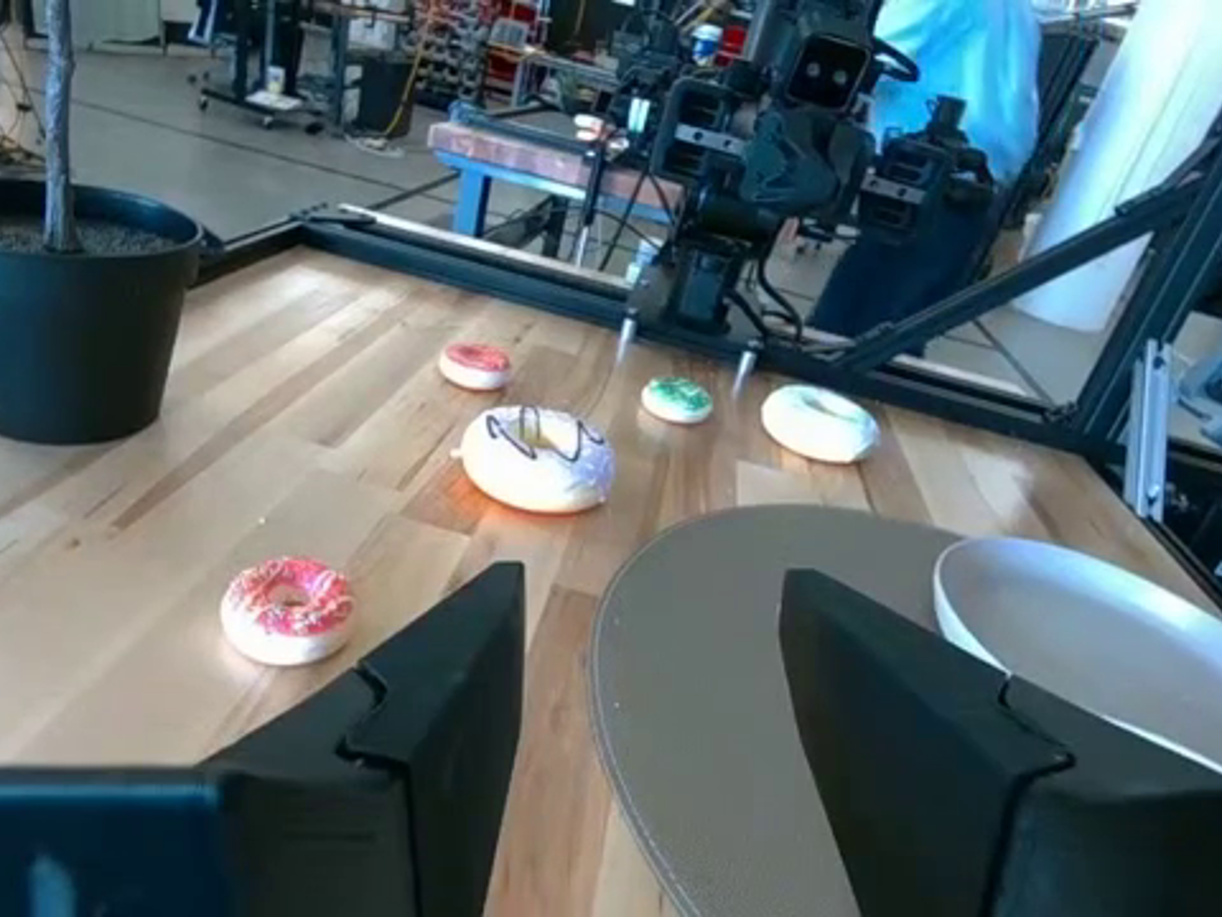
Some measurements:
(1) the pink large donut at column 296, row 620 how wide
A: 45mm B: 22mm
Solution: A: 45mm
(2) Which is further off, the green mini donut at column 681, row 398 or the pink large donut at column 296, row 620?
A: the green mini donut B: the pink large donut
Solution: A: the green mini donut
